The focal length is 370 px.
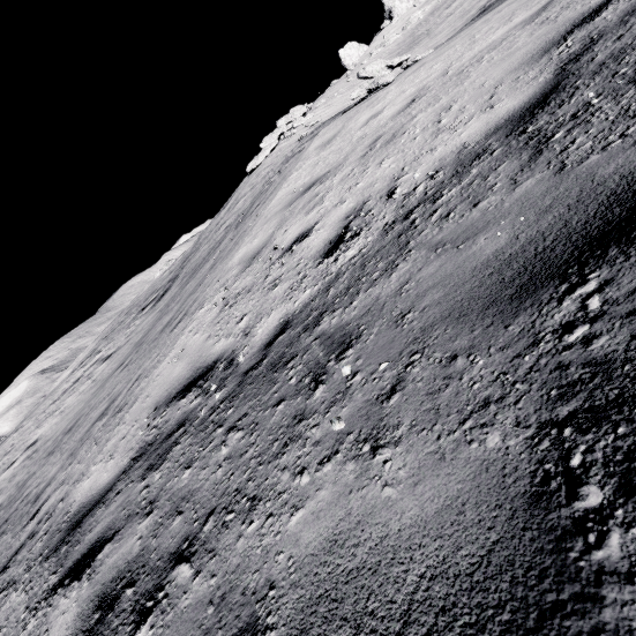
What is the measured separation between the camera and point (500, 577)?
31.6 inches

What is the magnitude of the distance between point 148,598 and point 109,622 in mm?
308

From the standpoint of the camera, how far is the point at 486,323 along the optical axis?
1492 mm

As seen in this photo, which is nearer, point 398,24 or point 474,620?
point 474,620

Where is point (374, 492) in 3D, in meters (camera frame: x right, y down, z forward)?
(0.19, 0.58, 1.23)

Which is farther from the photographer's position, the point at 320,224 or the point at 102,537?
the point at 320,224

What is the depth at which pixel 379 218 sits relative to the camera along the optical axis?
3962 millimetres

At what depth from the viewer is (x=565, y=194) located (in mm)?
1824

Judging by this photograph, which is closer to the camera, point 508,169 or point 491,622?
point 491,622

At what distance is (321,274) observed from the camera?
396cm

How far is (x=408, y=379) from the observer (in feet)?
5.17

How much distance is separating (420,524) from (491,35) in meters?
8.43

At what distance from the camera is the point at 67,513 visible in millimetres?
4053

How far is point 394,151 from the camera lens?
16.6 feet

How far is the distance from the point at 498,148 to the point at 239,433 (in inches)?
120

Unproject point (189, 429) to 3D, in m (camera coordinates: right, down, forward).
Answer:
(-1.16, 1.01, 3.27)

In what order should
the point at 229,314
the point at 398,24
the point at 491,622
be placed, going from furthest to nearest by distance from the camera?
the point at 398,24 > the point at 229,314 > the point at 491,622

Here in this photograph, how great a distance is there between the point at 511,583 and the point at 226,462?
1.75m

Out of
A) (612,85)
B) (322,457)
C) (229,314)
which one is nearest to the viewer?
(322,457)

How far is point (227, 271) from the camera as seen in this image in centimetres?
644

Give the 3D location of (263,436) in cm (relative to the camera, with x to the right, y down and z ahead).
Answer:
(-32, 69, 212)

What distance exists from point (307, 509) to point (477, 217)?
77.0 inches

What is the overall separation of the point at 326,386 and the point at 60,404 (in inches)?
784
